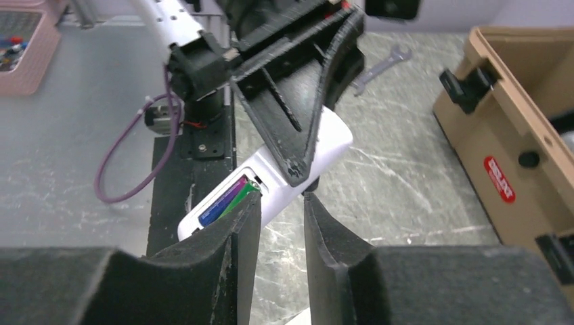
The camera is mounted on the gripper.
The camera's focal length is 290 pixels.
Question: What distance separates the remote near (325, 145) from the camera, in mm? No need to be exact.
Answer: 196 millimeters or so.

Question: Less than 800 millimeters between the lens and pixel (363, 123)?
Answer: Yes.

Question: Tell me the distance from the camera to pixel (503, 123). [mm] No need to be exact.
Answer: Around 422 millimeters.

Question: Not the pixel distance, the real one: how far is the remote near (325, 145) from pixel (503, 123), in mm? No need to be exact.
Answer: Just about 365 millimeters.

